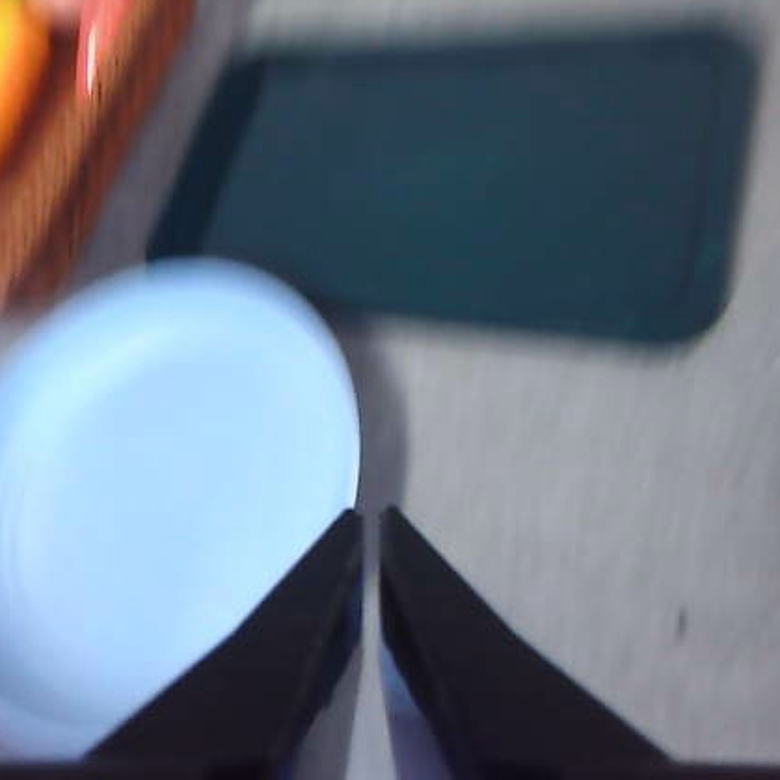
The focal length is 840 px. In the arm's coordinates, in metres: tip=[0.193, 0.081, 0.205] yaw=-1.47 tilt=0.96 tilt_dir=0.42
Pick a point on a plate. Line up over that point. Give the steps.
Plate: pixel (149, 483)
Spot straight below the gripper: (593, 687)
Error right in the picture ≈ -0.175 m
Error up in the picture ≈ 0.087 m
Picture right, in the arm's axes = (cos(yaw), sin(yaw)) = (cos(-1.47), sin(-1.47)) = (0.101, -0.995)
Picture up, in the arm's axes = (-sin(yaw), cos(yaw)) = (0.995, 0.101)
Move = error right × picture right + error up × picture up = -0.175 × (0.101, -0.995) + 0.087 × (0.995, 0.101) = (0.069, 0.183) m
New position = tip + move = (0.193, 0.081) + (0.069, 0.183) = (0.262, 0.264) m
Distance to move = √(0.069² + 0.183²) = 0.196 m
Lined up before the move (within 0.02 m)? 0.196 ≥ 0.02, so no
